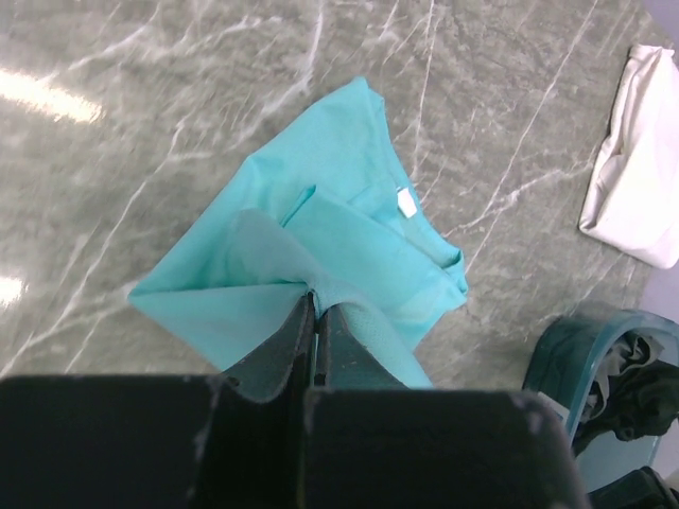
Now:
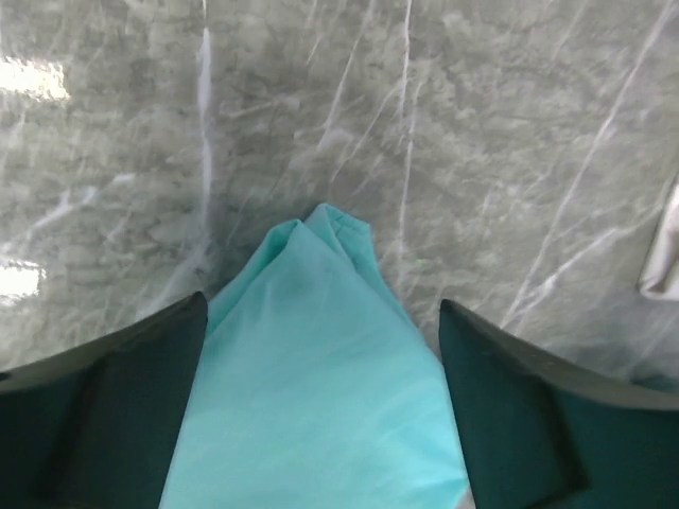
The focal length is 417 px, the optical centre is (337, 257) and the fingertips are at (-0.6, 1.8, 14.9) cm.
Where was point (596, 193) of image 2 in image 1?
[545, 136]
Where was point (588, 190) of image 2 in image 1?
[540, 131]
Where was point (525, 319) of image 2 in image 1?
[497, 220]
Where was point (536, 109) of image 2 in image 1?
[506, 60]
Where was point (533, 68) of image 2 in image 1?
[504, 32]
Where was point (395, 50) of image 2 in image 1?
out of view
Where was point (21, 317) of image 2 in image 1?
[203, 85]
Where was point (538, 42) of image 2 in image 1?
[508, 17]
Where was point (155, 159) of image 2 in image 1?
[293, 14]
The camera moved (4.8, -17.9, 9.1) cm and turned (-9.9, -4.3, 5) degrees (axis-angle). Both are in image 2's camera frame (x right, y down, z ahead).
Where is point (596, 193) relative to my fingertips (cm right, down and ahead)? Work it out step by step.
Match in image 1: (545, 136)
Lens distortion: small
Without the rotation = (545, 136) rotated by (9.9, 4.3, -5) degrees = (587, 24)
Shift in y = 24 - 193 = -169 px
Pixels from centre = 24 - 257 = -233 px
Depth = (focal length · move down - pixels from centre · move ahead) / shift = (417 · (-17.9) - (-233) · 9.1) / (-169) = (-7464.3 - (-2120.3)) / (-169) = -5344 / (-169) = 31.6 cm
Right of the camera ≈ 19.9 cm
Down from the camera ≈ -4.9 cm
From the fingertips = (right, down, depth) - fingertips = (19.9, -4.9, 31.6) - (-0.6, 1.8, 14.9) = (20.5, -6.7, 16.7) cm
Between the fingers? no
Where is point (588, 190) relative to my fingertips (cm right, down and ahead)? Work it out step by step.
Match in image 1: (540, 131)
Lens distortion: small
Without the rotation = (540, 131) rotated by (9.9, 4.3, -5) degrees = (581, 18)
Shift in y = 18 - 190 = -172 px
Pixels from centre = 18 - 257 = -239 px
Depth = (focal length · move down - pixels from centre · move ahead) / shift = (417 · (-17.9) - (-239) · 9.1) / (-172) = (-7464.3 - (-2174.9)) / (-172) = -5289.4 / (-172) = 30.8 cm
Right of the camera ≈ 18.7 cm
Down from the camera ≈ -5.0 cm
From the fingertips = (right, down, depth) - fingertips = (18.7, -5.0, 30.8) - (-0.6, 1.8, 14.9) = (19.3, -6.8, 15.9) cm
Between the fingers? no
